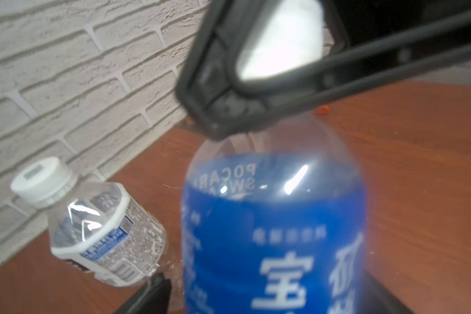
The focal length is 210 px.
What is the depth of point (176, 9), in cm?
56.4
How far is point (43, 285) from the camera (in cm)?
33.9
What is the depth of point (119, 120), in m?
0.515
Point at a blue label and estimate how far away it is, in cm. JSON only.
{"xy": [114, 237], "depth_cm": 16.4}
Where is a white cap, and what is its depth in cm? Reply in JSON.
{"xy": [45, 181], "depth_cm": 13.7}
